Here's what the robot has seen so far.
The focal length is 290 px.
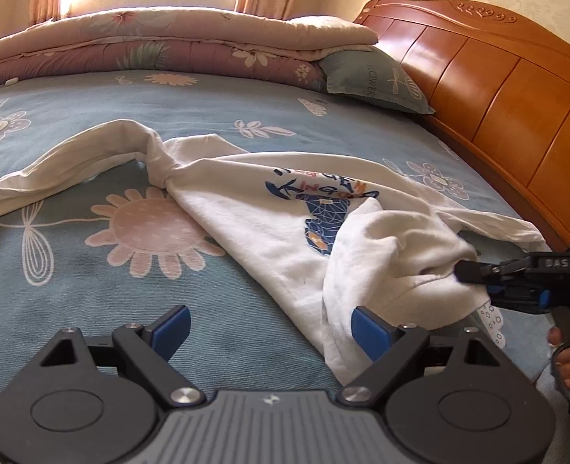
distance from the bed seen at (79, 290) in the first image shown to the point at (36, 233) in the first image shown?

It's about 0.093 m.

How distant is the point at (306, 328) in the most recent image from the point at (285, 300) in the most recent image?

That's roughly 0.028 m.

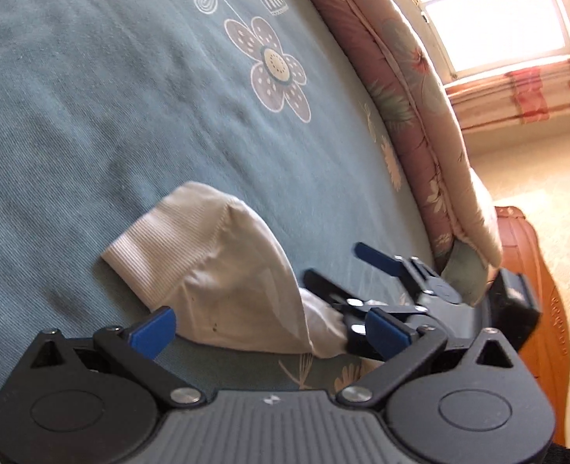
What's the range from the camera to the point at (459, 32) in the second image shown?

Estimated at 1.605 m.

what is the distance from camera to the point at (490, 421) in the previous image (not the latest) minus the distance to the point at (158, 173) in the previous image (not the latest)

I'd say -0.261 m.

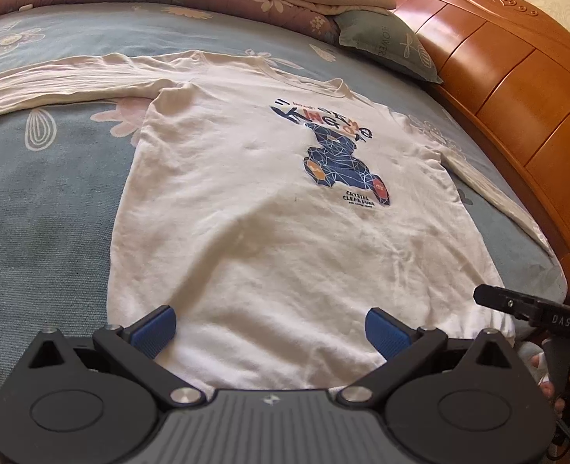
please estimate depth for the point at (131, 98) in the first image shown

Approximately 0.518 m.

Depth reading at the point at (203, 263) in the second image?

It's 0.163 m away.

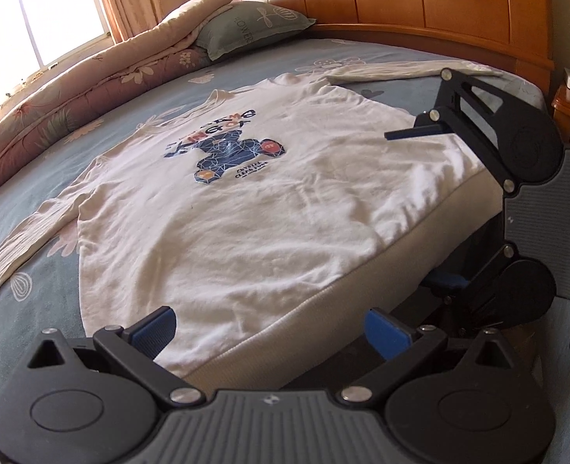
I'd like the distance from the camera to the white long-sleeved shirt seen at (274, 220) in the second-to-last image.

Maybe 0.208 m.

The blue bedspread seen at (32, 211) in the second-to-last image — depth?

Roughly 0.140 m from the viewpoint.

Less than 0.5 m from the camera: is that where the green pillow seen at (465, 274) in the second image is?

No

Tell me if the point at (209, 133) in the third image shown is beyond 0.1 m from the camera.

Yes

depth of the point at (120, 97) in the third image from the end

The point at (120, 97) in the third image from the end sits about 0.158 m away.

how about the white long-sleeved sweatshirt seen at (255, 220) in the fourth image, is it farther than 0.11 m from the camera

Yes

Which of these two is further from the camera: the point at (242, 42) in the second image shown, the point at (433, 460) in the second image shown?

It would be the point at (242, 42) in the second image shown.

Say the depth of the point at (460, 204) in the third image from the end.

Maybe 0.899 m.

